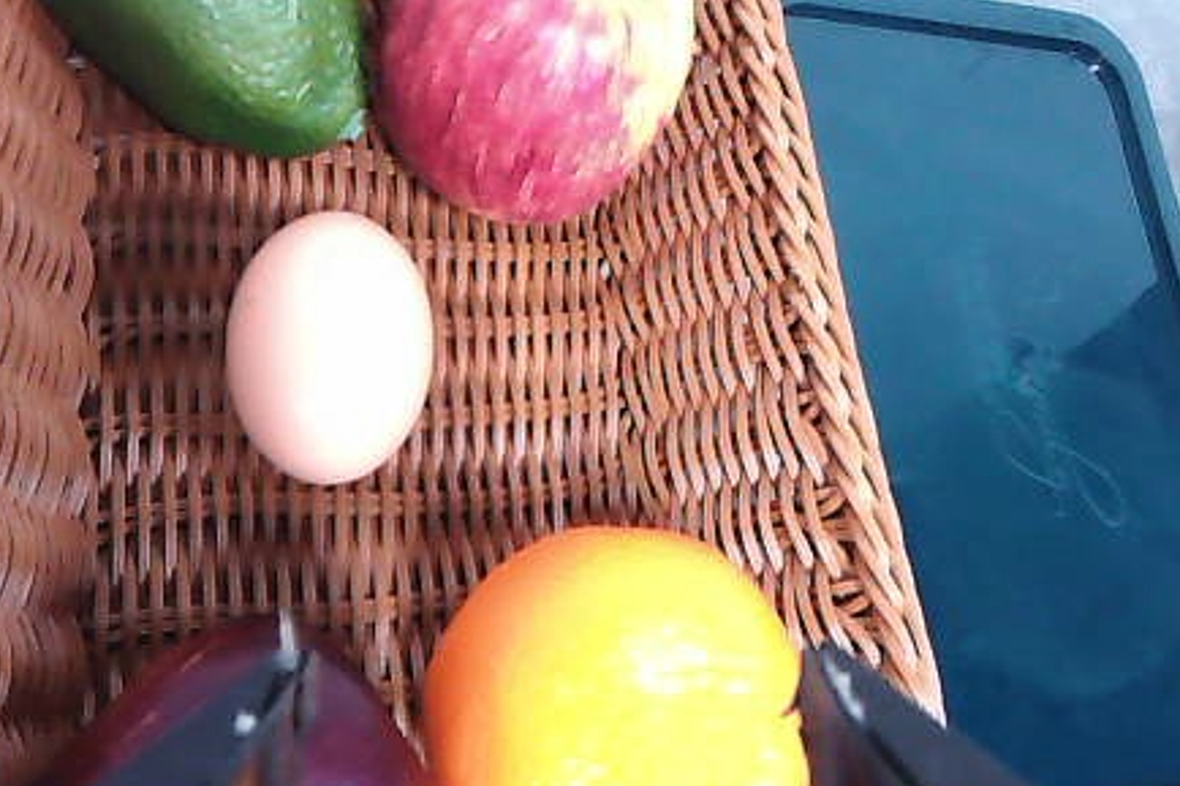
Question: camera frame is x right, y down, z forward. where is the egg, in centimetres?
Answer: (-4.8, -0.9, 25.0)

